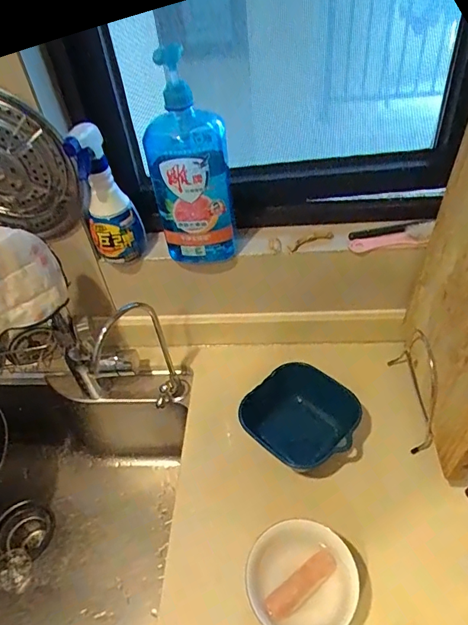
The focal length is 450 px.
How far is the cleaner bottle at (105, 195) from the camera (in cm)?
66.4
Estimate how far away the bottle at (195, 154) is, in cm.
63.8
